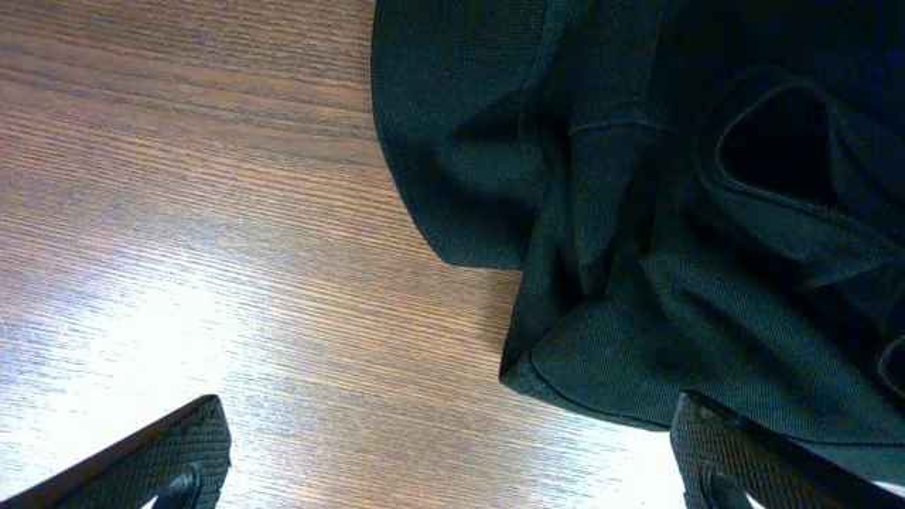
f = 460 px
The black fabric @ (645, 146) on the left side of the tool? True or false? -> false
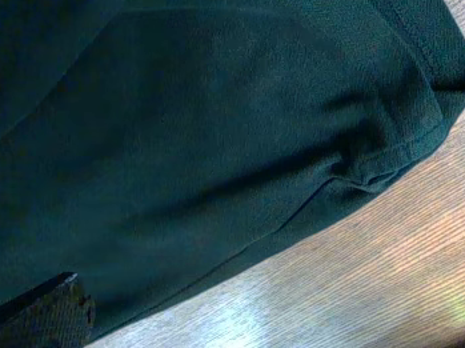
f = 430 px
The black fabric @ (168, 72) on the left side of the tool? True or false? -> true
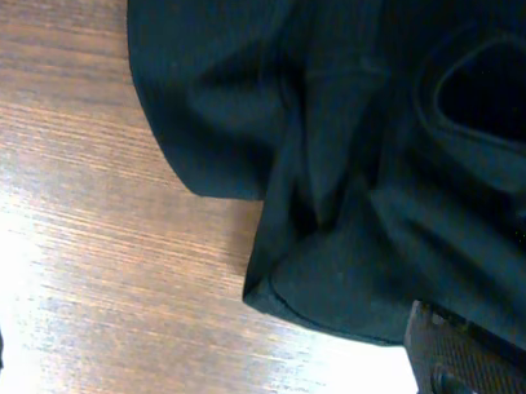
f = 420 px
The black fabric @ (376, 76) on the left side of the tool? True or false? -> false
